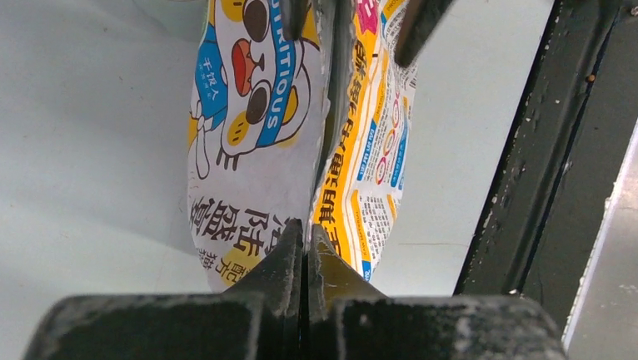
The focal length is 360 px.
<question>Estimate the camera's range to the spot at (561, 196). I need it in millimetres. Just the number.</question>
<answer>390</answer>
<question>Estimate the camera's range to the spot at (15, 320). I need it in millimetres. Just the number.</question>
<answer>368</answer>
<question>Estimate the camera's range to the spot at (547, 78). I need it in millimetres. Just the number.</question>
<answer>399</answer>
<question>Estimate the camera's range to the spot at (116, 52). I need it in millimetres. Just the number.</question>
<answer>386</answer>
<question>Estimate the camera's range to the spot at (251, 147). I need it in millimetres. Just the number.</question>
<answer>199</answer>
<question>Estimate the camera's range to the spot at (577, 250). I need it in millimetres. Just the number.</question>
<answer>388</answer>
